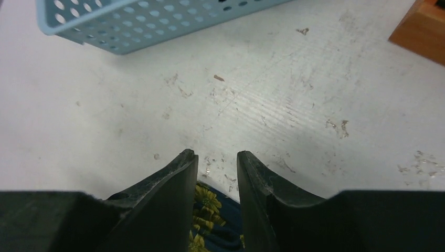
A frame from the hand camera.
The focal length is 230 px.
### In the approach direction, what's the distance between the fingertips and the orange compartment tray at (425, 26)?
About 69 mm.

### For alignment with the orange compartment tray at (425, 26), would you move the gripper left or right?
Easy: right.

